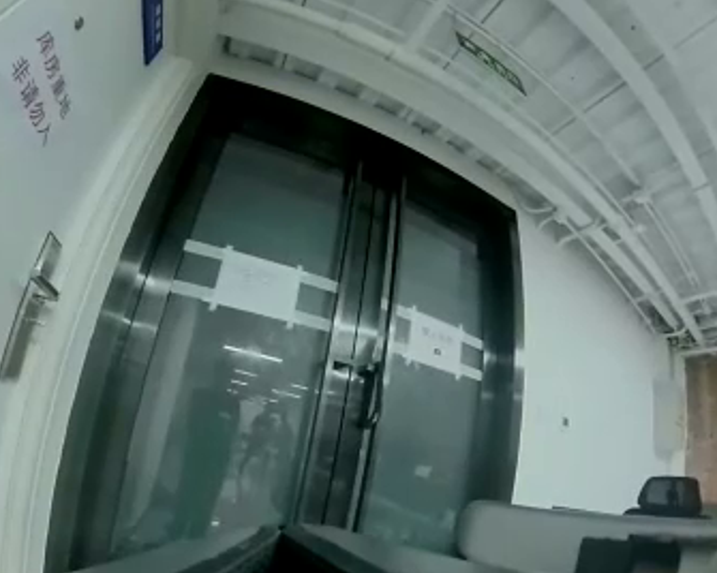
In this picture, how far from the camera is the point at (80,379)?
72 cm
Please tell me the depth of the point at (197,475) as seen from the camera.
87 cm
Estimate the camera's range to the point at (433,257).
177 cm
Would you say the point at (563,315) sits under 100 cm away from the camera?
No
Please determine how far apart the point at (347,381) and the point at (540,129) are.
162 cm
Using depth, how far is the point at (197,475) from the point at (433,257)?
152 cm
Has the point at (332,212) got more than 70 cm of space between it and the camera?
Yes
